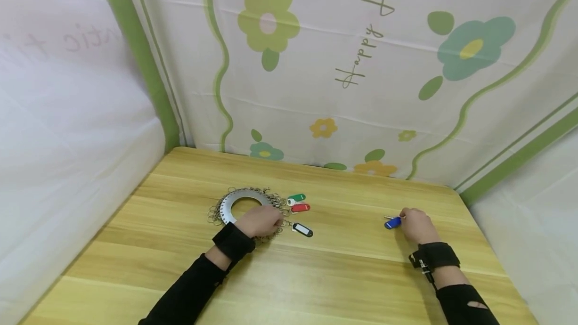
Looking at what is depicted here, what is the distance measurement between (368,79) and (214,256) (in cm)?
53.3

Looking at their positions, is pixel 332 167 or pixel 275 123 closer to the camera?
pixel 275 123

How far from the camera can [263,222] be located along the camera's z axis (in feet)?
1.49

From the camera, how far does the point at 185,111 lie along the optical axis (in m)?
0.68

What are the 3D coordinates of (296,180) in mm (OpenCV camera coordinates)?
(23, 64, 701)

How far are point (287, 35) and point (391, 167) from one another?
54.6 cm

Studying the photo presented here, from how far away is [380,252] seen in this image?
1.813 ft

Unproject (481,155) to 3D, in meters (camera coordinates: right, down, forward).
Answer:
(0.571, -0.024, 0.649)

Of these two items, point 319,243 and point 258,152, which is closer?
point 319,243

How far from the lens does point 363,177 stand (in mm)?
760

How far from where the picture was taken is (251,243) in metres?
0.43

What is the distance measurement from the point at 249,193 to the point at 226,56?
1.280ft

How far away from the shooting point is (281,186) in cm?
67.1

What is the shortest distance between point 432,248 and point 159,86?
771mm

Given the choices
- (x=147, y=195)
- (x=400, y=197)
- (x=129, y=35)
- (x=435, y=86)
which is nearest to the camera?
(x=129, y=35)

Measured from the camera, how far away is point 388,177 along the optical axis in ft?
2.52

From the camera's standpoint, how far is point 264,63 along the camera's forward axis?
0.50m

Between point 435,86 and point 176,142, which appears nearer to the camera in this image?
point 435,86

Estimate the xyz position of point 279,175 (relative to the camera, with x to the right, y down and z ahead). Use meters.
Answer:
(-0.032, 0.046, 0.710)

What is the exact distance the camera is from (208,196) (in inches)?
24.25

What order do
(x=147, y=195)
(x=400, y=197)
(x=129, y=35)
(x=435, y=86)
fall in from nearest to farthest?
(x=129, y=35) < (x=435, y=86) < (x=147, y=195) < (x=400, y=197)

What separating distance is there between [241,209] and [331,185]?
30.1cm

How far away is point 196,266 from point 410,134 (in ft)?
2.10
